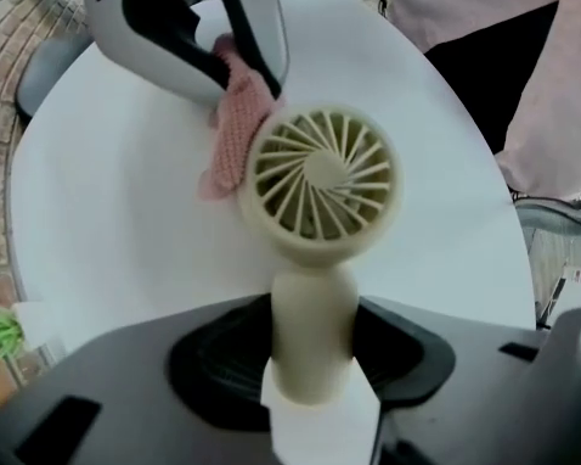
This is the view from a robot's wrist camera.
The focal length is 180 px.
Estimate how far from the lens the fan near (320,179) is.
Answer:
6.8 centimeters or so.
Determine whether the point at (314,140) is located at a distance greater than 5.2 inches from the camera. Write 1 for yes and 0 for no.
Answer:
0
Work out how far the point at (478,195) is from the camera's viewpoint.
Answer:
The point at (478,195) sits about 10.4 centimeters away.
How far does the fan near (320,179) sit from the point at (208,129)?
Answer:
About 9.4 centimeters.
